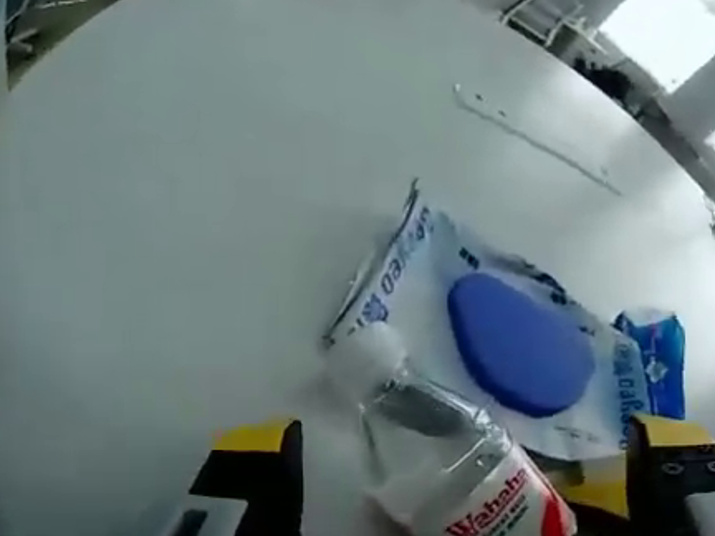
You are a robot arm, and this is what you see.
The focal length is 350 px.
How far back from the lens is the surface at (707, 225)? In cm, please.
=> 62.0 cm
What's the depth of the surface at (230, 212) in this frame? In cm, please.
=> 17.8 cm
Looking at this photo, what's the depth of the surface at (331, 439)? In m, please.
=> 0.138 m
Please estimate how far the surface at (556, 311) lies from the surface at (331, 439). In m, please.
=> 0.168 m
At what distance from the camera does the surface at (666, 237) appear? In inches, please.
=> 15.4 in
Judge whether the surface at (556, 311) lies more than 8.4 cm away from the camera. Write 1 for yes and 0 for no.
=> 1
